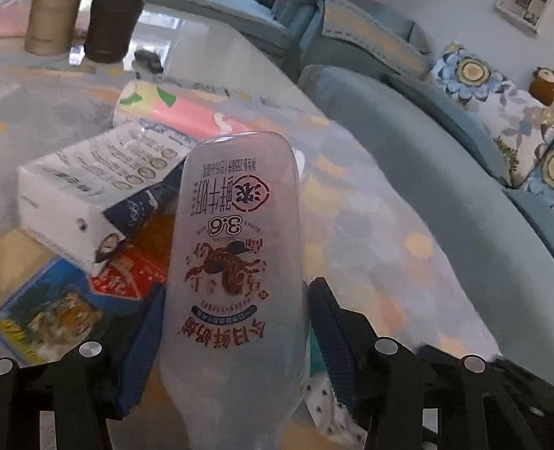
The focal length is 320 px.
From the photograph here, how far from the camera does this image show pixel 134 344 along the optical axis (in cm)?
7.9

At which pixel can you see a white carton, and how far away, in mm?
[97,197], 121 mm

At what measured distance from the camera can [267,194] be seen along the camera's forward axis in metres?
0.129

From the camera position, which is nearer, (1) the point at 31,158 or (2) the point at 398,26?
(1) the point at 31,158

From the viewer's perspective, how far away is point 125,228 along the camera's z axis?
5.19 inches

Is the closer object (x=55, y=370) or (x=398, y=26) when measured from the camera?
(x=55, y=370)

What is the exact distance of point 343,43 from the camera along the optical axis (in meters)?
1.004

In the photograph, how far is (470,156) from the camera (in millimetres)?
877

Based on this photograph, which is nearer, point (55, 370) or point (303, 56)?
point (55, 370)

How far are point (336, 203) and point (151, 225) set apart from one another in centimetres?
21.2

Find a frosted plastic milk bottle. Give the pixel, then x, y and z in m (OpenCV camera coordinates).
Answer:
[234, 295], at (-0.015, 0.025, 0.108)

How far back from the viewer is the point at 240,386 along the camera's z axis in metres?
0.094

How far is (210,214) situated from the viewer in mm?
125

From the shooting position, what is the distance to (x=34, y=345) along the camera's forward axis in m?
0.096

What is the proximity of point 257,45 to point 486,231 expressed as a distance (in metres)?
1.017

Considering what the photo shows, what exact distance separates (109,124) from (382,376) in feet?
0.913

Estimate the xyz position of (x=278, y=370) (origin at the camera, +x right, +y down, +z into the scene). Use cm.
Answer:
(0.2, 4.9, 9.9)

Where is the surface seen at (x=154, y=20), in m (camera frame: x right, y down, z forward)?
(-0.277, -0.485, 0.587)

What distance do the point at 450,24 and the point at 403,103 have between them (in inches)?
40.43
